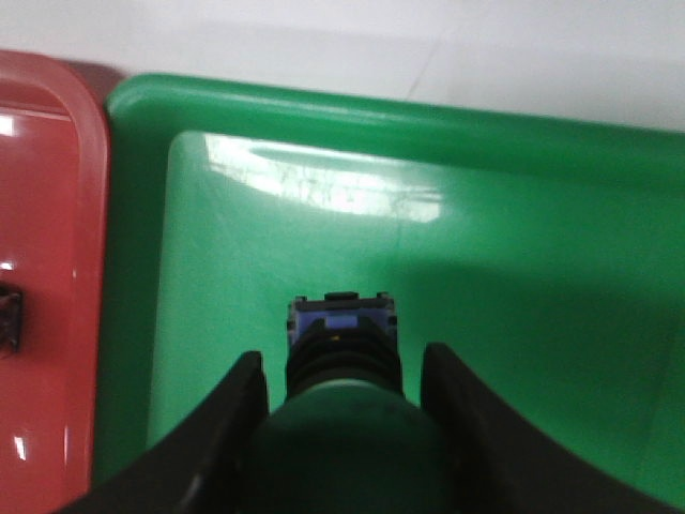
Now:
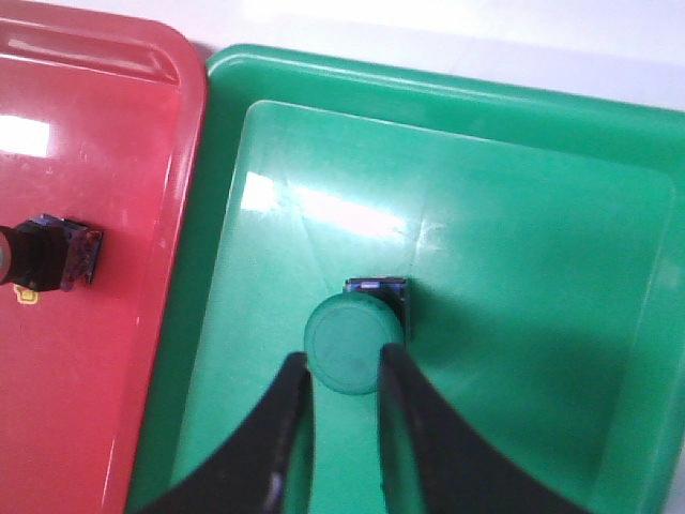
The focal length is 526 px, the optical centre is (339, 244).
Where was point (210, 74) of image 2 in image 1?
[111, 111]
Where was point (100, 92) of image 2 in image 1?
out of view
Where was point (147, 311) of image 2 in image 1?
[78, 397]
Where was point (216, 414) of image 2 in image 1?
hidden
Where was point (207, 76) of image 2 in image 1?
[107, 114]
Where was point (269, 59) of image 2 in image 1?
[183, 88]
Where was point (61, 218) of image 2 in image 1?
out of view
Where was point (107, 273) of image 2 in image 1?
[35, 340]
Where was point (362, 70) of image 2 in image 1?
[300, 98]
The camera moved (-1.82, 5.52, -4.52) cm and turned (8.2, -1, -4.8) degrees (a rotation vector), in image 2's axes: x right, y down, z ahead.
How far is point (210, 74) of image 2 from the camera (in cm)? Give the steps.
In image 1: (111, 111)
Lens distortion: small
Corrected for the turn = (111, 111) rotated by (-8.2, 1, 4.8) degrees = (136, 172)
Disparity in y = 172 - 74 = 98 px
Pixels from centre = 172 - 244 = -72 px
Depth = (focal length * move down - pixels from centre * move ahead) / disparity = (526 * 5.52 - (-72) * (-4.52)) / 98 = (2903.52 - 325.44) / 98 = 2578.08 / 98 = 26.3 cm
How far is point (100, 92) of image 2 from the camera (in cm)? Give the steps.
In image 1: out of view, so can't triangulate
Depth by eye: about 30.2 cm
